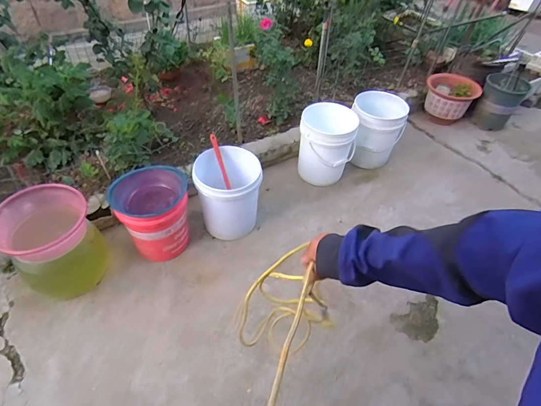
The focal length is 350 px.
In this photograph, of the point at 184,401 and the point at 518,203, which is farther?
the point at 518,203

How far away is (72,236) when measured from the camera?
1.351 metres

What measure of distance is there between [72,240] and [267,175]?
1119 mm

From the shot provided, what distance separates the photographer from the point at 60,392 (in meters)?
1.246

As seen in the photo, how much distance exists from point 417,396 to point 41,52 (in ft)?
7.976

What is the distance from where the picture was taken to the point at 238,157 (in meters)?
1.656

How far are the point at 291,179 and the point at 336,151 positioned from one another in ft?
1.128

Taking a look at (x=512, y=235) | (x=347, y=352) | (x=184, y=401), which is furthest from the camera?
(x=347, y=352)

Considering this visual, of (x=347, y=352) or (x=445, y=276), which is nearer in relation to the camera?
(x=445, y=276)

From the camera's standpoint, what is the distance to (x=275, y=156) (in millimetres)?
2157

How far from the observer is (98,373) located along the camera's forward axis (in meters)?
1.290

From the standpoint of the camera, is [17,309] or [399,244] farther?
[17,309]

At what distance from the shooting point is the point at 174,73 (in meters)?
2.603

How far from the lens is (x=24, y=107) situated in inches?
84.46

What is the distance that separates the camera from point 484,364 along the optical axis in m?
1.402

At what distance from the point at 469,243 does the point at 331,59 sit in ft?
7.778

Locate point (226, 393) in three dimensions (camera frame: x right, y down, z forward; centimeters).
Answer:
(-16.5, 70.3, 127.5)

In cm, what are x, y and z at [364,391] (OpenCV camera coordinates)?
(35.5, 71.5, 131.7)

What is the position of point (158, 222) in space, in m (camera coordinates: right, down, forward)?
(-0.466, 0.081, 1.423)

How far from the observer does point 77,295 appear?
1499mm

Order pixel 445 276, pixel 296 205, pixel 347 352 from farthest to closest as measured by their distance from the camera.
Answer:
pixel 296 205 → pixel 347 352 → pixel 445 276

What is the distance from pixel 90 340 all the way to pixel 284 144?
1.445 m

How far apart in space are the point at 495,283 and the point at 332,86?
2380mm
